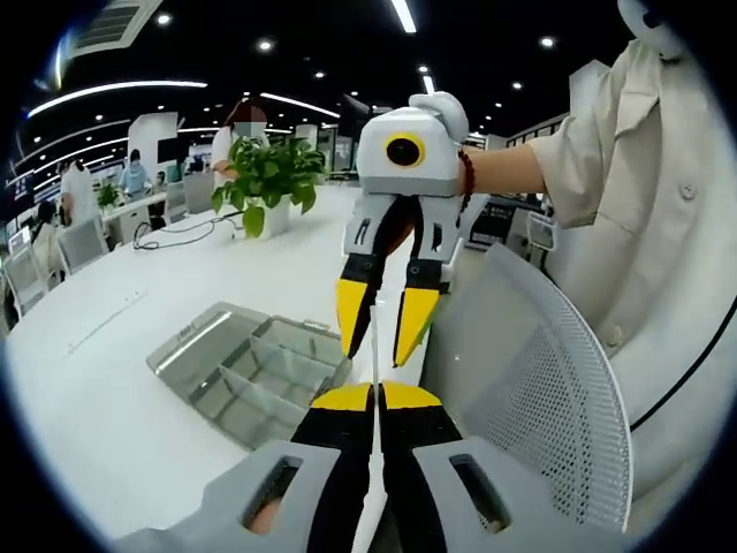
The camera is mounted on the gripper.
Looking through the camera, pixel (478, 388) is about 8.4 inches away.
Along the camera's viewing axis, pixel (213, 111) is 139.6 inches out.
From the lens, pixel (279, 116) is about 181.1 inches away.
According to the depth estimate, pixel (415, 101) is 6.3 inches from the camera.
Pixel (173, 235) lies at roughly 27.2 inches from the camera.
